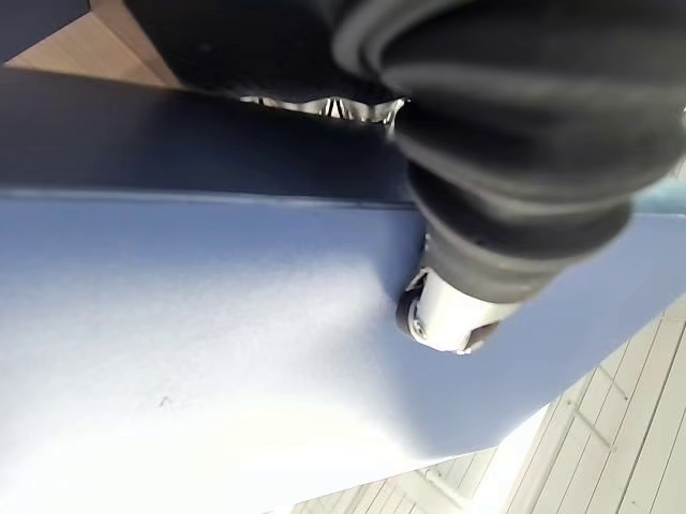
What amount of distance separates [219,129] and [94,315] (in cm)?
6.0

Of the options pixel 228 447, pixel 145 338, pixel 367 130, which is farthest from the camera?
pixel 228 447

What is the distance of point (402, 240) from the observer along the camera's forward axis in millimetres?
89

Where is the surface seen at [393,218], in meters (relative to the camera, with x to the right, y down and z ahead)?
(0.011, -0.013, 0.085)

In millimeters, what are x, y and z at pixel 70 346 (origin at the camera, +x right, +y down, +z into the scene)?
(-72, 20, 83)

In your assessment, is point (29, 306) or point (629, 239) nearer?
point (29, 306)

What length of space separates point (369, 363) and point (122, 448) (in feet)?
0.317

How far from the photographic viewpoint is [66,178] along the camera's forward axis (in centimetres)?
6.5

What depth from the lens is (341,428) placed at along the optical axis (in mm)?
163

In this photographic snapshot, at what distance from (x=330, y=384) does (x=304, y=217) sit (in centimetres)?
8.0

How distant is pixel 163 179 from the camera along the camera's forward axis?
0.233ft

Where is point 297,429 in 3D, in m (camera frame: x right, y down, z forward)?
(-0.026, 0.075, 0.151)

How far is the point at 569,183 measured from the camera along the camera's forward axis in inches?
1.90

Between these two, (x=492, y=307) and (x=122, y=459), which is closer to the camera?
(x=492, y=307)

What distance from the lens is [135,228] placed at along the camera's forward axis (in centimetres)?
7.0

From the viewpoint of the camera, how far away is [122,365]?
0.092 metres

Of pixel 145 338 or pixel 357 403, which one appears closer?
pixel 145 338

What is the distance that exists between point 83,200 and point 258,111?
0.064 m

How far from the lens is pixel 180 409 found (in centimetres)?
11.4

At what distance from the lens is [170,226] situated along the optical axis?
7.2cm

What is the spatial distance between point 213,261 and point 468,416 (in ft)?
0.609

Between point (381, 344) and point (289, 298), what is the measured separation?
0.044m

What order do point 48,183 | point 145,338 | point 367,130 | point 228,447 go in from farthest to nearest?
point 228,447 → point 367,130 → point 145,338 → point 48,183
